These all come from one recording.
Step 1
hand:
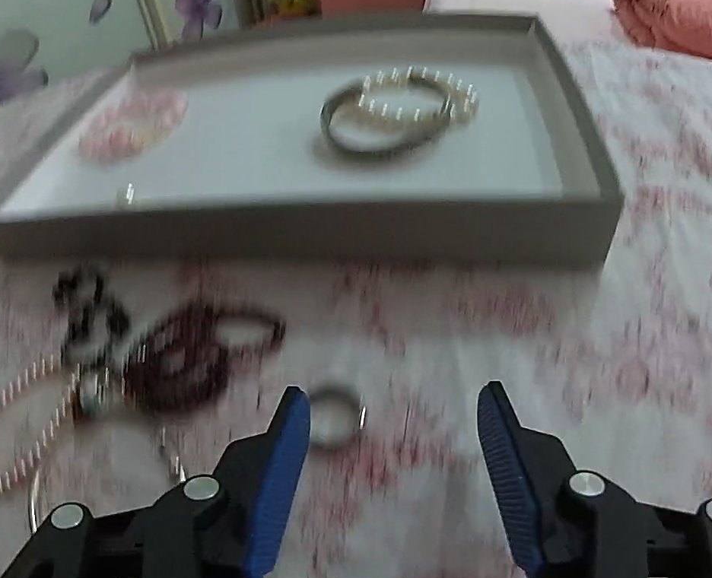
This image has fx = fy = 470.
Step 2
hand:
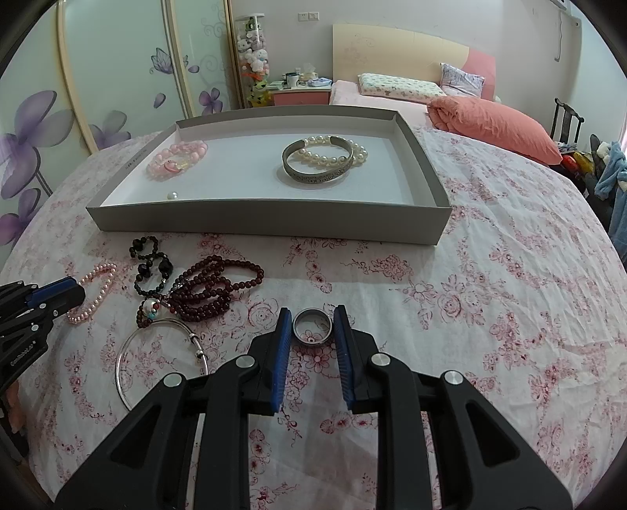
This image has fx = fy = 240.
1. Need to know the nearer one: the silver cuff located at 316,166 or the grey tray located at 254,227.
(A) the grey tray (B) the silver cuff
A
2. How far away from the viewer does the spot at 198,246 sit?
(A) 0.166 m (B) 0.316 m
A
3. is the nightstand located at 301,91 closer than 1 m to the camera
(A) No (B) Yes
A
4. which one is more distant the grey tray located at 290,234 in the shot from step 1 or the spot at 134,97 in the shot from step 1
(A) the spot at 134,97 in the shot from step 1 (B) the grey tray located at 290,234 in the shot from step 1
A
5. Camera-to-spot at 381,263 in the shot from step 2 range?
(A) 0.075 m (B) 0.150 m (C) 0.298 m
B
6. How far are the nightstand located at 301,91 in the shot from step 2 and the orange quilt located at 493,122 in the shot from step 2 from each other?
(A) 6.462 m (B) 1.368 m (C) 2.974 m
B
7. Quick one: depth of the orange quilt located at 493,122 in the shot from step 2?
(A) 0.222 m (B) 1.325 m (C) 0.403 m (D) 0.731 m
D
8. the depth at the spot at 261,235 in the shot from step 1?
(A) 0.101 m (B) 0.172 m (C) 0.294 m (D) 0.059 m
B
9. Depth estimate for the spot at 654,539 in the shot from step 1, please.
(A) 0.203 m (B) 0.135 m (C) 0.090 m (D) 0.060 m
D
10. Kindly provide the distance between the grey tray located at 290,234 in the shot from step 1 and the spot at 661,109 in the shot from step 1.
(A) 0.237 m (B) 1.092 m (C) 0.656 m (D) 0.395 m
A
